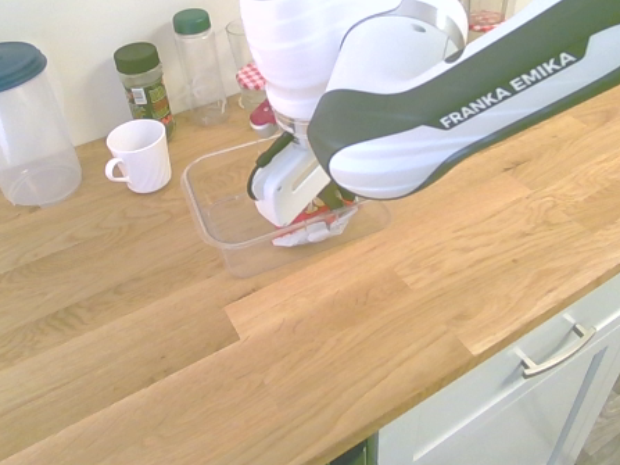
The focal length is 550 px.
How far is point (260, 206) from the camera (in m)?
0.550
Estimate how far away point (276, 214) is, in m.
0.542
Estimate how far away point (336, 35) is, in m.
0.423
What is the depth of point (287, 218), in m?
0.561
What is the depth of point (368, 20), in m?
0.410
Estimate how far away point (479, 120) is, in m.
0.324
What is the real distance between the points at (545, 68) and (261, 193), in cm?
30.5
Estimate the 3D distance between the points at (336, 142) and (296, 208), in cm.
21.2
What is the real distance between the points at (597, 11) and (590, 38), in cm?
1.5
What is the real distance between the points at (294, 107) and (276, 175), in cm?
7.3
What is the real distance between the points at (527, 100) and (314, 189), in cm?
29.8
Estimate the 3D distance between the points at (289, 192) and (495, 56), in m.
0.286
